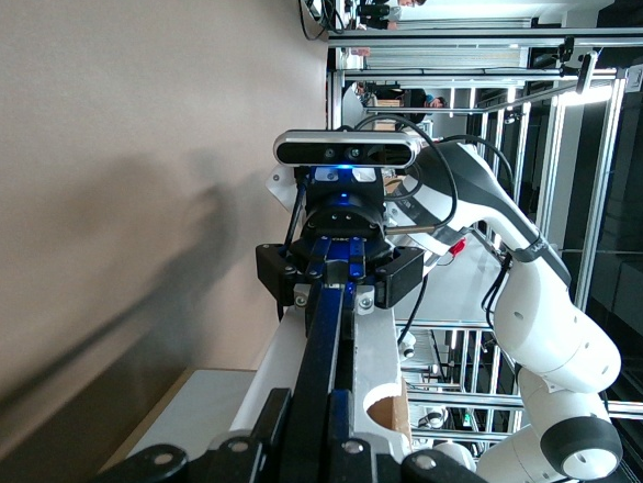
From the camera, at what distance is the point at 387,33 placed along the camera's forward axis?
1243mm

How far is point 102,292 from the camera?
285 mm

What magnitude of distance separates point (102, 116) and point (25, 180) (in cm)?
7.9

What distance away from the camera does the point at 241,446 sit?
116 millimetres

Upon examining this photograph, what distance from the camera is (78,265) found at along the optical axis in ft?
0.860

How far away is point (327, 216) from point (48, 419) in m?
0.210

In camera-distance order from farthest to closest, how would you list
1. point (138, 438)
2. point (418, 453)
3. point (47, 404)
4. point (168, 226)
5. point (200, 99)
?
1. point (200, 99)
2. point (168, 226)
3. point (138, 438)
4. point (47, 404)
5. point (418, 453)

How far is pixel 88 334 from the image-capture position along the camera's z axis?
272 millimetres

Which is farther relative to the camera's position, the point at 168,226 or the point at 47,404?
the point at 168,226

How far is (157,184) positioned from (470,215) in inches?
13.77

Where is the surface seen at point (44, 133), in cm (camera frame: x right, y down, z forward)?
(-15.0, -5.8, 23.4)

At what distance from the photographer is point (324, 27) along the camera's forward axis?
4.044 ft

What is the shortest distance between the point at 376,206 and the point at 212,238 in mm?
218

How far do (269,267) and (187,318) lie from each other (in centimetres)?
17.2

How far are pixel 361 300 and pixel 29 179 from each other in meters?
0.191

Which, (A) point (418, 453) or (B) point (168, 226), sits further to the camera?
(B) point (168, 226)

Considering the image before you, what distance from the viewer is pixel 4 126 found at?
0.690 ft

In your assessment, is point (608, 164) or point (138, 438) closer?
point (138, 438)

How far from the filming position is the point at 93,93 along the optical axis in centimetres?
27.4

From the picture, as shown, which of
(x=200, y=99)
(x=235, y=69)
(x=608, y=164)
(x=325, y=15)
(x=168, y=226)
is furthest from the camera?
(x=608, y=164)

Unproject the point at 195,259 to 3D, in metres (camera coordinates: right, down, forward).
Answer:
(-0.127, 0.019, 0.435)

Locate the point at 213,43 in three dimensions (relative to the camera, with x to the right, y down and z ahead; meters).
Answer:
(-0.116, -0.213, 0.465)

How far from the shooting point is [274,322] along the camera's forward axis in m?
0.789
